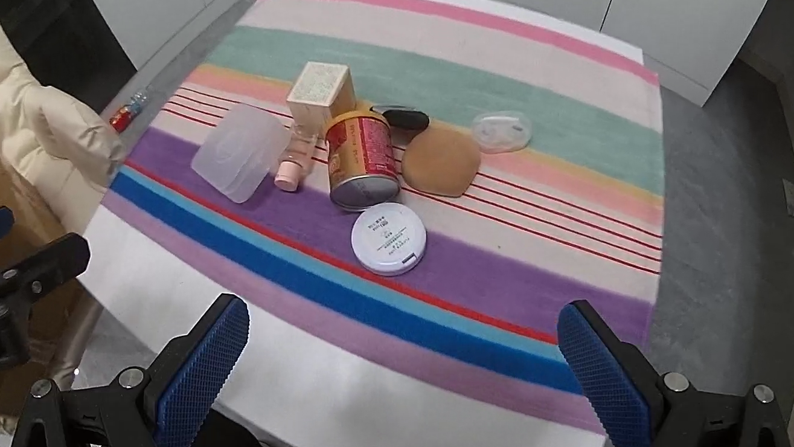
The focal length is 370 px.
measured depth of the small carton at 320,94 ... 30.7 centimetres
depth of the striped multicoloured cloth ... 29.3 centimetres
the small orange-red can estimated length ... 7.7 centimetres
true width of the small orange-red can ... 4.9 centimetres
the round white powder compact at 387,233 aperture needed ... 5.6 centimetres
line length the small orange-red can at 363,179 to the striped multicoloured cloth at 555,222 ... 16.2 centimetres
